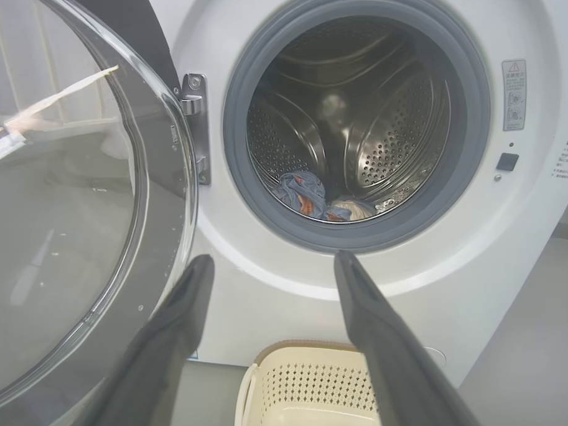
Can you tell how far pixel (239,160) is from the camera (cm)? 41.6 cm.
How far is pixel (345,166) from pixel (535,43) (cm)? 45.0 cm.
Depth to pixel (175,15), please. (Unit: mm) 332 mm.
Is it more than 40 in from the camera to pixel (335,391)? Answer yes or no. No.
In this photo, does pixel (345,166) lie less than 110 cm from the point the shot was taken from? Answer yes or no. Yes.
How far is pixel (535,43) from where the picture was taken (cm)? 33.1 cm.
